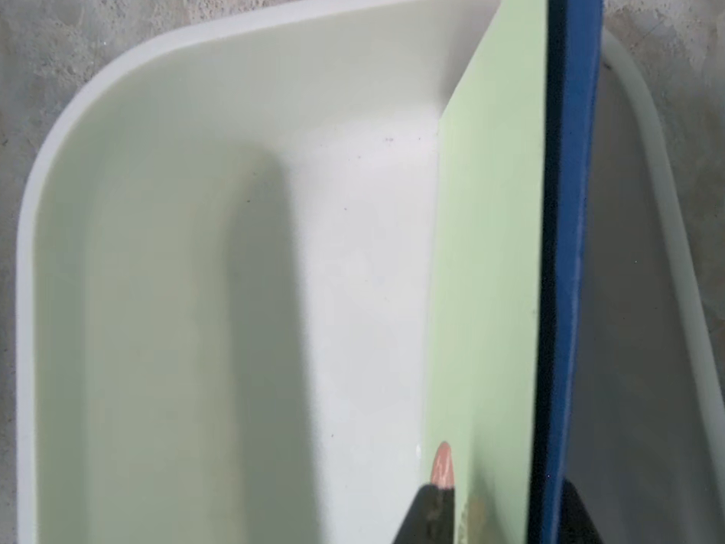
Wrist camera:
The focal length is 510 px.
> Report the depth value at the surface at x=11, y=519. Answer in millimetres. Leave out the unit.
232
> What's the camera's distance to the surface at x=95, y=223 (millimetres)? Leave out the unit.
178
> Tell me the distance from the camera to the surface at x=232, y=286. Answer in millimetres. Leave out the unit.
207
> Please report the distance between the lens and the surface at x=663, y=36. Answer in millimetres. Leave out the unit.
164
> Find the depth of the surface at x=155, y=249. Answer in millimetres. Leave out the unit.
197
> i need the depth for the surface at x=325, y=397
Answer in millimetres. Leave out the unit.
196
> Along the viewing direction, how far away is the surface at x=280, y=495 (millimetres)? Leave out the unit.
200
